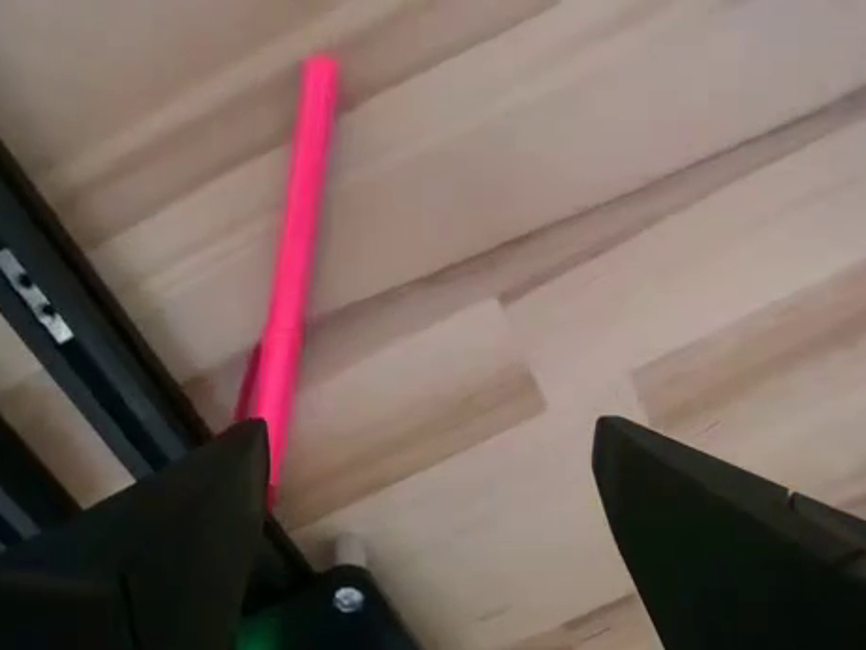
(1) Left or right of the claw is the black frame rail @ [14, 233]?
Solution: Left
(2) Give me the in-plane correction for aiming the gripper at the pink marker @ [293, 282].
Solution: Left 36 millimeters / up 11 millimeters
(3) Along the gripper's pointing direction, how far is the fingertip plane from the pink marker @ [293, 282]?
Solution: 77 millimeters
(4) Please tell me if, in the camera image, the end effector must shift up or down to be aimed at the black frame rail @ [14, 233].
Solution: Up
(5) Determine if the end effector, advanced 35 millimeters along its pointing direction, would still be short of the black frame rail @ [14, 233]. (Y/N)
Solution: Y
